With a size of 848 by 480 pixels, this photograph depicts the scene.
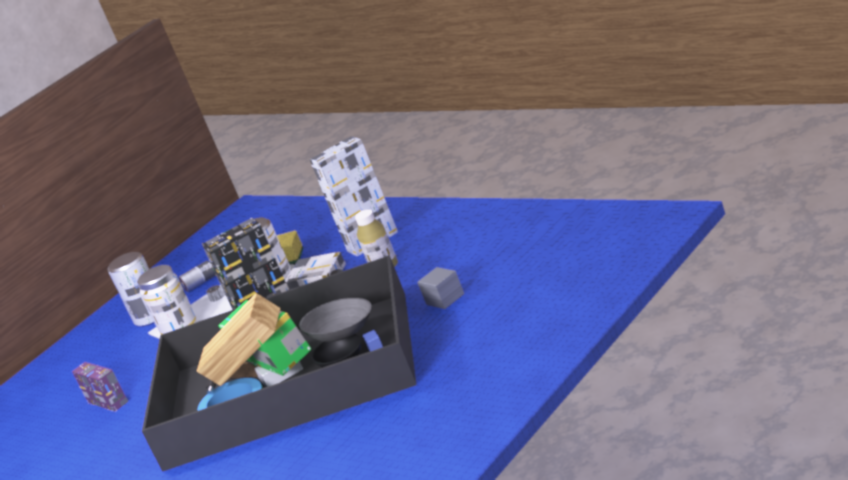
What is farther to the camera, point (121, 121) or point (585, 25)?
point (585, 25)

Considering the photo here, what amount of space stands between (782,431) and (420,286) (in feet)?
3.569

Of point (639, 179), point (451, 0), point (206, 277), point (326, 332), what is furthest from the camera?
point (451, 0)

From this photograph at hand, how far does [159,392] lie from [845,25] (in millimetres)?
2597

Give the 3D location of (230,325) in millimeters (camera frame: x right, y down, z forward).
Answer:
(-294, 130, 2304)

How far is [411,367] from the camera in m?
2.225

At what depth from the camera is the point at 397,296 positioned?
236.2 cm

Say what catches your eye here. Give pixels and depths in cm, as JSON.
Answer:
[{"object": "bottle", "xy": [373, 238], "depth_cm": 255.5}, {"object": "can", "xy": [129, 286], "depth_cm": 268.4}]

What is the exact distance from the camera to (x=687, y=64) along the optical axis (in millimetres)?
4649

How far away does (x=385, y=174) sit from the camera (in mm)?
5098

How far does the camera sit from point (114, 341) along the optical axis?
2712 mm

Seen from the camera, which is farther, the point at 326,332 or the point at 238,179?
the point at 238,179

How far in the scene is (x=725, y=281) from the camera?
3733mm

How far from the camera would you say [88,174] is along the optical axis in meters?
2.881

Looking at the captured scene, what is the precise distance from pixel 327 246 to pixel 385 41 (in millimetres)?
2763

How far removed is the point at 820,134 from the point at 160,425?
2.595 metres

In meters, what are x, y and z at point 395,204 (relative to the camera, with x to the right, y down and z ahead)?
(-0.053, -0.066, 2.821)

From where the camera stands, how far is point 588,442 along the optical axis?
10.931 feet
